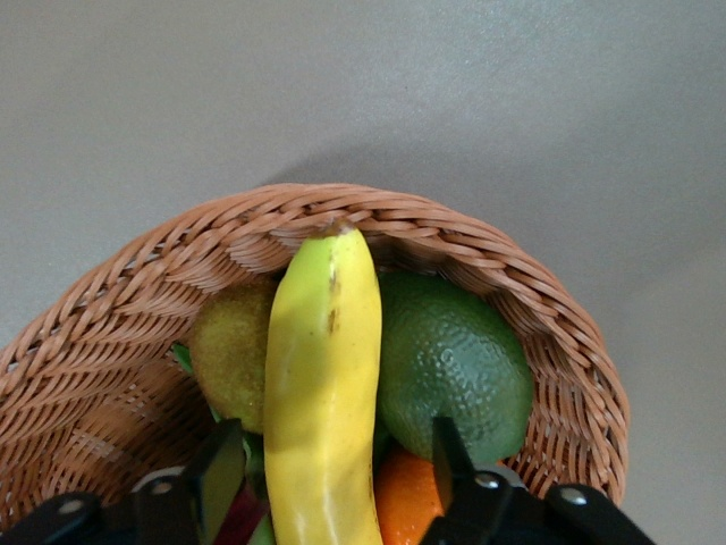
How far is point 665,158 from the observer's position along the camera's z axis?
8.38 inches

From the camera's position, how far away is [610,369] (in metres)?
0.16

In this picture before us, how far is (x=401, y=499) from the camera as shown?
0.18m

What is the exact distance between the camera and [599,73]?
204 millimetres

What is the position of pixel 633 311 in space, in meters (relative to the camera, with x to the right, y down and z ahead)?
(0.142, 0.020, 0.231)

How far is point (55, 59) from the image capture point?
0.20 metres

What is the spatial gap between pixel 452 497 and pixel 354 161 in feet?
0.50

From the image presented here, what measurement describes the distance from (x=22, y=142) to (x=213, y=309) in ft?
0.44

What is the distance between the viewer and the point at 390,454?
190 millimetres

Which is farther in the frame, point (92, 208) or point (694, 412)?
point (694, 412)

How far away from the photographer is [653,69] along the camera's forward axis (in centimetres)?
20.4

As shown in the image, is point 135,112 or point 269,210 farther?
point 135,112

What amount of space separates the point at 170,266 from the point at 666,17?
0.24m

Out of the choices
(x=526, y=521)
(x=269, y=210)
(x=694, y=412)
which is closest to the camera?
(x=526, y=521)

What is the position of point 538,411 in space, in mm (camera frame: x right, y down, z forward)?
(77, 61, 196)

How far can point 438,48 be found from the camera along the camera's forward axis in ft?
0.66

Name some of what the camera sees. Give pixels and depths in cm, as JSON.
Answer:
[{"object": "banana", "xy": [323, 387], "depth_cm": 14.2}]

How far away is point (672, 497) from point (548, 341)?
0.18 metres
